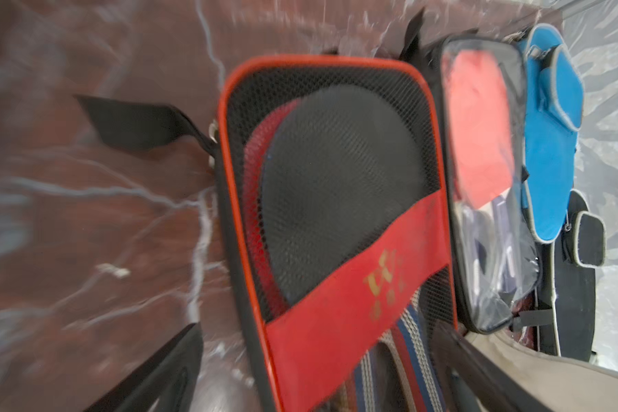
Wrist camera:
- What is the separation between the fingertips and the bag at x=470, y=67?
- 27.0 centimetres
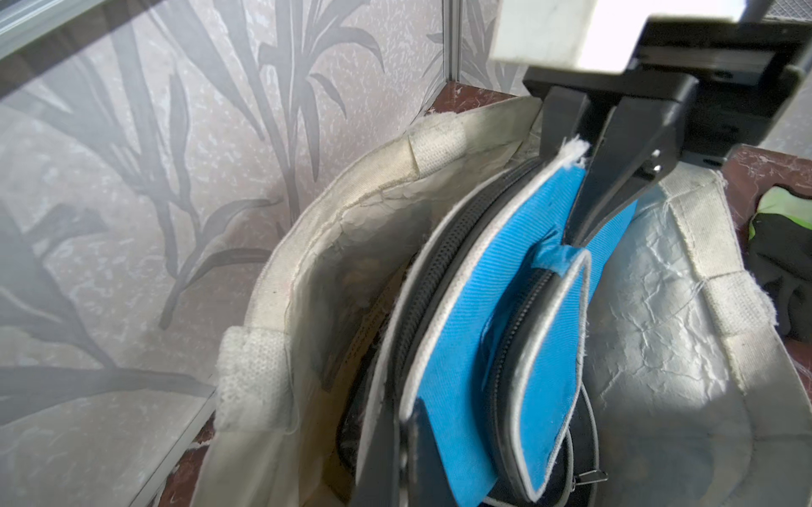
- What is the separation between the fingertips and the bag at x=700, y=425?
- 25.1 centimetres
